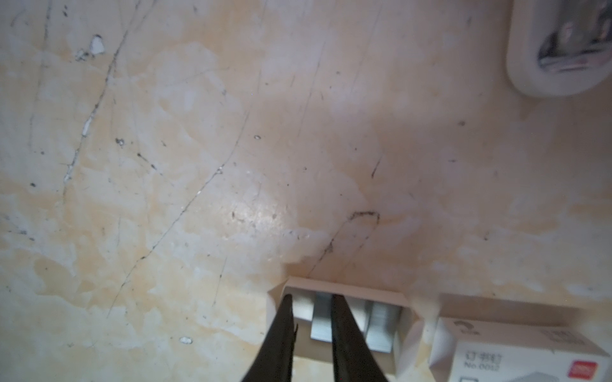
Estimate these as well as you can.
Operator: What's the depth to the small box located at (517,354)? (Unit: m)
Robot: About 0.083 m.
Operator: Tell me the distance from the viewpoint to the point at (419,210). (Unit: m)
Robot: It's 0.088 m away.
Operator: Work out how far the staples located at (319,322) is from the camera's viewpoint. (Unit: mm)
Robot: Close to 101 mm.
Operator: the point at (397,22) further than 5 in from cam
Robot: no
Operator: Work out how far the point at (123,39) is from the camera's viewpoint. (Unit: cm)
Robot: Around 8.4 cm.
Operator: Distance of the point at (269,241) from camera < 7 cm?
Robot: no
